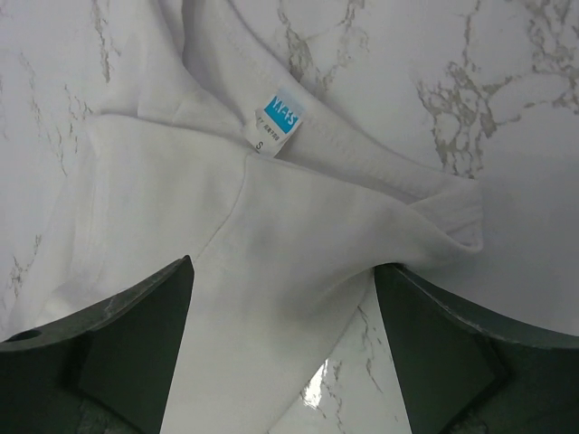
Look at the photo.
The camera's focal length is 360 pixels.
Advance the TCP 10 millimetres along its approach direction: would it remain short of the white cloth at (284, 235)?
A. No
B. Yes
B
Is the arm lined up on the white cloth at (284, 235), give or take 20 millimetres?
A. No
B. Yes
B
